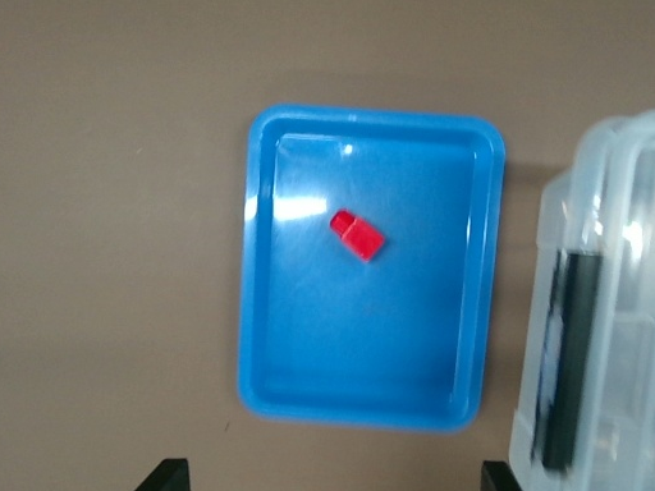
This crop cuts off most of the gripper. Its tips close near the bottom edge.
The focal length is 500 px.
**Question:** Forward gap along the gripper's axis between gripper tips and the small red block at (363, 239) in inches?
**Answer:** 14.5 inches.

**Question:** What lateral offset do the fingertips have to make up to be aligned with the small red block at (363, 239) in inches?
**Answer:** It's 0.3 inches right.

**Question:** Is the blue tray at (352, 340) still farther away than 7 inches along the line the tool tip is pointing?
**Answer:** Yes

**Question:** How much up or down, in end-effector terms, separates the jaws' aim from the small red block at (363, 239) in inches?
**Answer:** Looks like 3.8 inches up.

